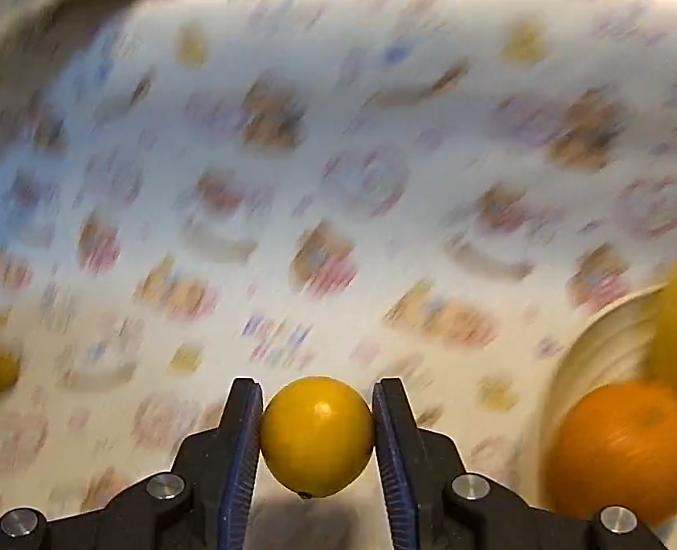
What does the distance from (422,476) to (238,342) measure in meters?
0.15

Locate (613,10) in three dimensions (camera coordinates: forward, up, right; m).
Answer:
(0.142, 0.096, 0.102)

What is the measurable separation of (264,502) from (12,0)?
220mm

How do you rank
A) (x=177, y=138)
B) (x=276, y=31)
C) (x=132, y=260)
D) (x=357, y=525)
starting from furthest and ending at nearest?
(x=132, y=260) → (x=177, y=138) → (x=276, y=31) → (x=357, y=525)

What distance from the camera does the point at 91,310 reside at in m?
0.24

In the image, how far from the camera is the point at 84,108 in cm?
20.9

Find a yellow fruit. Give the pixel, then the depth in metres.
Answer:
(317, 436), 0.106 metres

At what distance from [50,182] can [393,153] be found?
7.55 inches

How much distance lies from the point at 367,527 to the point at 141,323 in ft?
0.49

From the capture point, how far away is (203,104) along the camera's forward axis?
198mm

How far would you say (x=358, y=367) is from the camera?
20.2cm

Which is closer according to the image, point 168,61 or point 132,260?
point 168,61

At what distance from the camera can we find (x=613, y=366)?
0.543ft

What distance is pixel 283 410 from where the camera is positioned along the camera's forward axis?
11.1 cm

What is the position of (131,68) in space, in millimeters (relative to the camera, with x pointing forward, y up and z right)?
(191, 91, -91)

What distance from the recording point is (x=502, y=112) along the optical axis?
0.18 meters

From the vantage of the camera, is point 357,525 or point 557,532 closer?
point 557,532

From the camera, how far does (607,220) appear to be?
0.634 feet
